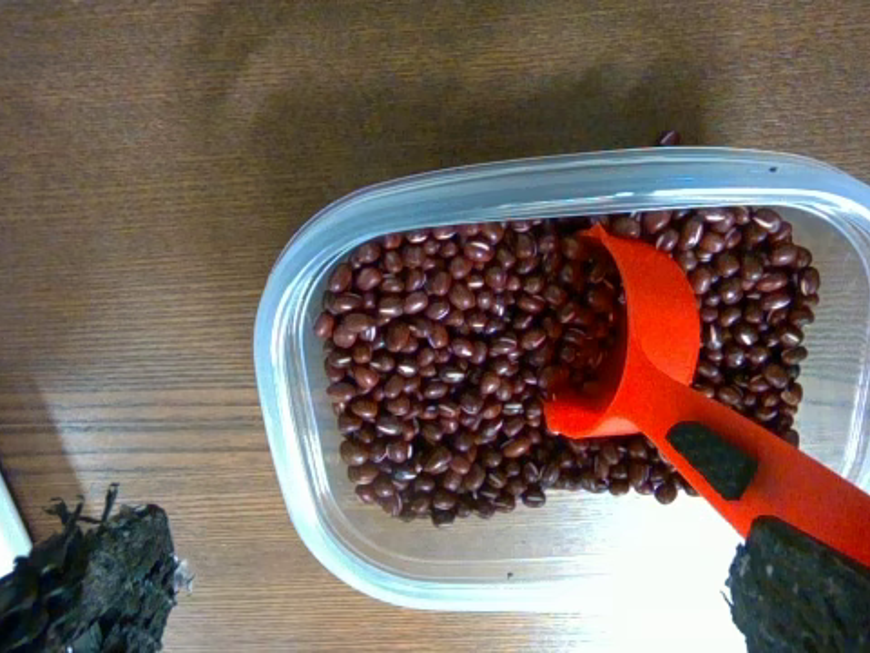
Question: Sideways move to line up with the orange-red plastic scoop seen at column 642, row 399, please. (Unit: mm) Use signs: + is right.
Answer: 40

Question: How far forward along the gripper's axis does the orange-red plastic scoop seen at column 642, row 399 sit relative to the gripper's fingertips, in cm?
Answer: 4.2

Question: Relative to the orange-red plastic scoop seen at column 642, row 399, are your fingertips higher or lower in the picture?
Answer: lower

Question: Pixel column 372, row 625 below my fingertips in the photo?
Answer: yes

